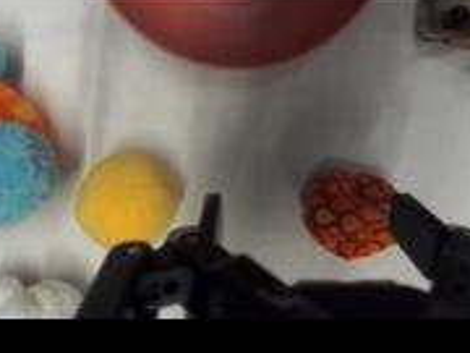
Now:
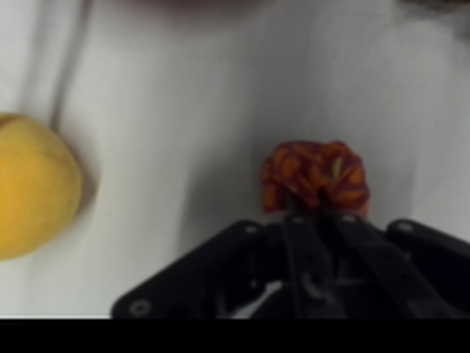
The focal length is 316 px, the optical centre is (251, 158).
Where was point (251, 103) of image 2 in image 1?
[295, 129]
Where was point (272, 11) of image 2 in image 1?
[312, 57]
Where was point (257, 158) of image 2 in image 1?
[299, 170]
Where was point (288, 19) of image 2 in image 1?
[324, 62]
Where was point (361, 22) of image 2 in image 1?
[383, 61]
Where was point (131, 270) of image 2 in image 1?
hidden
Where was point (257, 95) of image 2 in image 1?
[299, 123]
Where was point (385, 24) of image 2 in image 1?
[403, 63]
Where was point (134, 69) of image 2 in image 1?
[206, 107]
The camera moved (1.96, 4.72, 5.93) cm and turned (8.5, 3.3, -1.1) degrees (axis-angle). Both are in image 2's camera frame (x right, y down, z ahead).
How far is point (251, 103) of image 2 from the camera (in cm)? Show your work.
In image 1: (295, 129)
Lens distortion: small
Corrected for the turn = (295, 129) rotated by (-8.5, -3.3, 1.1) degrees = (277, 177)
Shift in y = 177 - 103 = 74 px
Pixels from centre = 177 - 158 = 19 px
Depth = (focal length * move down - pixels from centre * move ahead) / shift = (316 * 4.72 - 19 * 5.93) / 74 = (1491.52 - 112.67) / 74 = 1378.85 / 74 = 18.6 cm
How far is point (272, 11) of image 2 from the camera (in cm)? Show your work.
In image 1: (312, 57)
Lens distortion: small
Corrected for the turn = (312, 57) rotated by (-8.5, -3.3, 1.1) degrees = (293, 108)
Shift in y = 108 - 11 = 97 px
Pixels from centre = 108 - 158 = -50 px
Depth = (focal length * move down - pixels from centre * move ahead) / shift = (316 * 4.72 - (-50) * 5.93) / 97 = (1491.52 - (-296.5)) / 97 = 1788.02 / 97 = 18.4 cm
